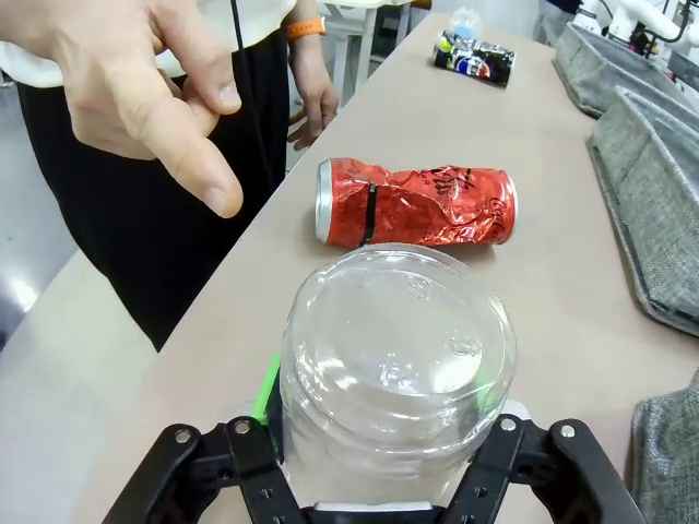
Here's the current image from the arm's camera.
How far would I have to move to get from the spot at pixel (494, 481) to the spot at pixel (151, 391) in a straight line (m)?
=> 0.165 meters or so.
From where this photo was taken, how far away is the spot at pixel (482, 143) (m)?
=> Its depth is about 0.357 meters.
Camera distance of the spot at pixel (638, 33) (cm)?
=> 117.7 centimeters from the camera.
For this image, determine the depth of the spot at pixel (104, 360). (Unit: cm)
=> The camera is 110.0 centimeters from the spot at pixel (104, 360).
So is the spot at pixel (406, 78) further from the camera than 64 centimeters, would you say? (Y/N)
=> N.
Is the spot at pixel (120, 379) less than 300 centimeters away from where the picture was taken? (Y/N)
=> Y.
